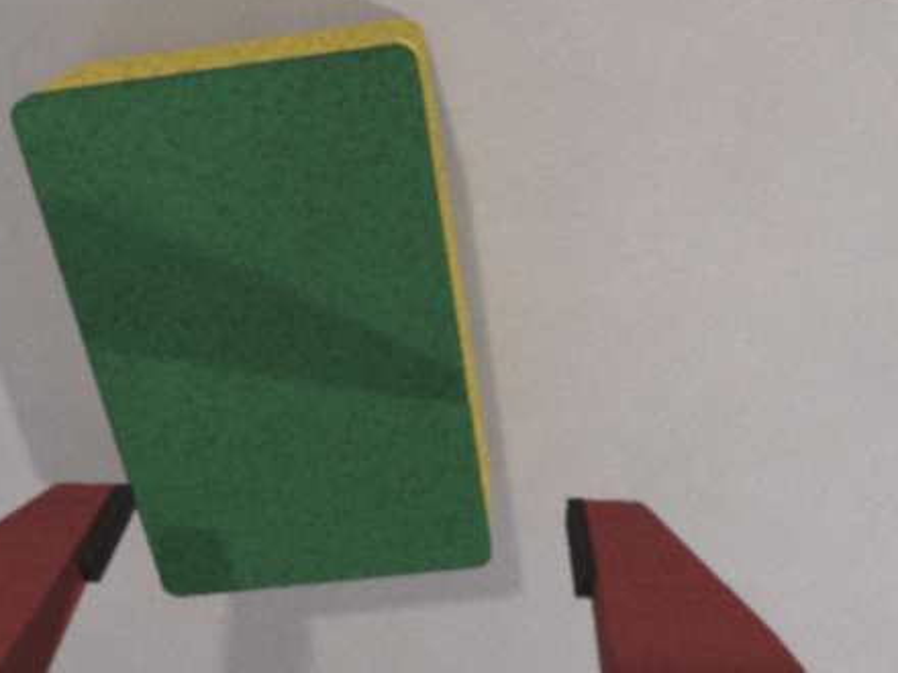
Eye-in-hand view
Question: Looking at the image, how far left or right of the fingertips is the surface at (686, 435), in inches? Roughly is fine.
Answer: 2 inches to the right

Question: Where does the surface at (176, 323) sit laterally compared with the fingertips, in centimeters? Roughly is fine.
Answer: 3 centimeters to the left

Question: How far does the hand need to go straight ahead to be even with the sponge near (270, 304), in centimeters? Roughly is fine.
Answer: 2 centimeters

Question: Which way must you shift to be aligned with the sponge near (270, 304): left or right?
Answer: Left

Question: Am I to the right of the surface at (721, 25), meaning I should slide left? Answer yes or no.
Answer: No

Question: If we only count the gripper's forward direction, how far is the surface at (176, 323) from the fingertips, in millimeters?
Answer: 22 millimeters

